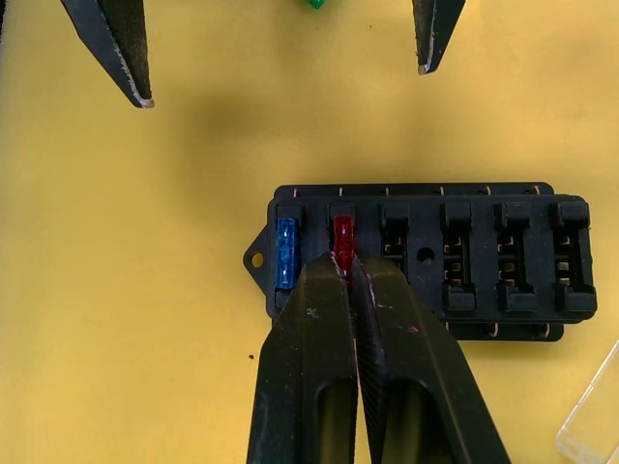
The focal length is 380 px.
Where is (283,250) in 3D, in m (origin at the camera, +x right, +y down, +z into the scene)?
(-0.009, 0.006, 0.111)

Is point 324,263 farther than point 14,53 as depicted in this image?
No

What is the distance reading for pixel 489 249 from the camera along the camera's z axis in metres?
0.106

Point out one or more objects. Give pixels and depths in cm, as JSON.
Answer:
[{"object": "red fuse", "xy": [342, 230], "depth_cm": 10.8}, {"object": "seated blue fuse", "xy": [286, 253], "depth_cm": 11.1}, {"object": "fuse box", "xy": [427, 253], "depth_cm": 10.8}]

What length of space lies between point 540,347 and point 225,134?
0.133 meters

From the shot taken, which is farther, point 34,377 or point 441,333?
point 34,377

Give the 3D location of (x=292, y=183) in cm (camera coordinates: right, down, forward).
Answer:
(-0.8, -1.7, 13.9)

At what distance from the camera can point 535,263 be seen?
10.4cm

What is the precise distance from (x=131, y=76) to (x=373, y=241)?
0.257 ft

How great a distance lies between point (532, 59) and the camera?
140mm

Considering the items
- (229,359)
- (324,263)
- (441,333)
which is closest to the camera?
(441,333)

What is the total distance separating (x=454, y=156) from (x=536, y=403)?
8.7cm

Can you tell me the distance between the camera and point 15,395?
13.6cm

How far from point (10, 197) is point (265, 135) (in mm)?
105

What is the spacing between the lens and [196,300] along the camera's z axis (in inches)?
5.30

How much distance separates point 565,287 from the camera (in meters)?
0.099

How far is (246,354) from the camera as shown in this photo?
0.131m

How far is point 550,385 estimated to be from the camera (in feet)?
0.403
